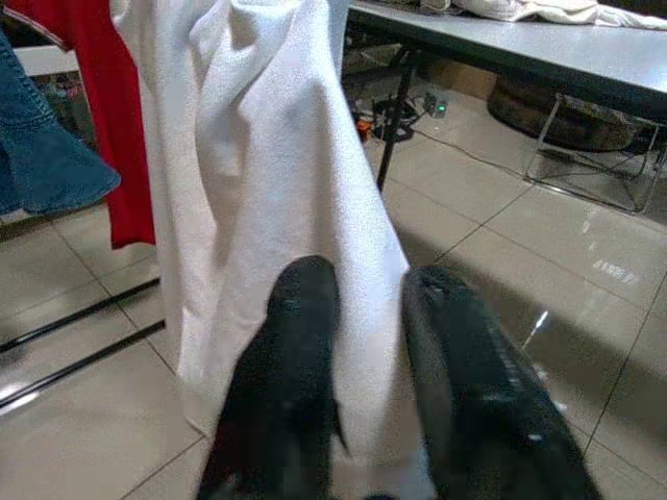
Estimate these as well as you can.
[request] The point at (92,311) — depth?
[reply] About 94.9 cm.
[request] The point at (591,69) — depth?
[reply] About 46.1 cm.
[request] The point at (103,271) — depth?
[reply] About 105.6 cm.
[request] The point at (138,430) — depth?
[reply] About 79.1 cm.
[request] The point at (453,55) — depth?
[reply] About 53.2 cm.
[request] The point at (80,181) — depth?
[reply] About 57.6 cm.
